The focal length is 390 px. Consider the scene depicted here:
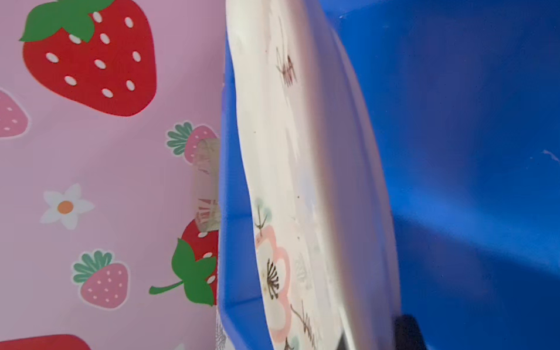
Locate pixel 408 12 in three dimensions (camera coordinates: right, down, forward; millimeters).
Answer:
(84, -101, 242)

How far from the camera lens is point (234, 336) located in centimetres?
30.4

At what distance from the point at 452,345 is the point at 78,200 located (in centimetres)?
62.4

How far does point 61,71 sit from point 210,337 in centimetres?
48.9

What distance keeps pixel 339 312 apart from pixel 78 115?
0.691 metres

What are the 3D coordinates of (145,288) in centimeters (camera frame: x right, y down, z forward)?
(-20.8, 16.8, 76.6)

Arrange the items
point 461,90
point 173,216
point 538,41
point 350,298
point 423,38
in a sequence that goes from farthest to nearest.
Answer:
point 173,216
point 423,38
point 461,90
point 538,41
point 350,298

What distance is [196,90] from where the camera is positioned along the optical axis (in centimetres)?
74.3

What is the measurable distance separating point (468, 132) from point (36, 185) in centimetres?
65.3

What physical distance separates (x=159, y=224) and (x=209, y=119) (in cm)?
18.4

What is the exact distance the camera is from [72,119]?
0.686 m

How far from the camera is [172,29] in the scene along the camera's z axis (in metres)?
0.713

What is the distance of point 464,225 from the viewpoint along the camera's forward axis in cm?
21.1

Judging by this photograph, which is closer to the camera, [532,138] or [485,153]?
[532,138]

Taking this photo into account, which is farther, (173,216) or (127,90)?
(173,216)

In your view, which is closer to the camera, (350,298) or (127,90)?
(350,298)

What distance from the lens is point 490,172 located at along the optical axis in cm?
19.1

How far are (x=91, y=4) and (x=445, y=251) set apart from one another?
0.647m

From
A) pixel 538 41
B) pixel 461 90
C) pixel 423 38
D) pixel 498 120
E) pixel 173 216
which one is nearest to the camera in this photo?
pixel 538 41

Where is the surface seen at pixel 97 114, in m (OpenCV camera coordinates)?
(-0.269, -0.094, 0.697)

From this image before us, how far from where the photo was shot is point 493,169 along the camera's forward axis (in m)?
0.189

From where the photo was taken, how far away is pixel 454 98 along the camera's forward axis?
0.211 meters

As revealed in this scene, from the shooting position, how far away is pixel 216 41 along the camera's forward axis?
741mm
